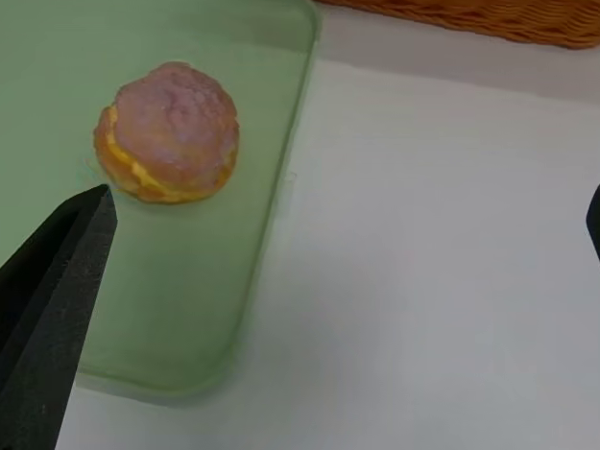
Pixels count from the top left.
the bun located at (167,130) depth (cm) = 31.9
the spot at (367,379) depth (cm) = 31.8
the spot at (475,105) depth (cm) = 38.5
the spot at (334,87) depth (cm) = 39.2
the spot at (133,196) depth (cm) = 35.5
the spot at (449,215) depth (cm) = 35.5
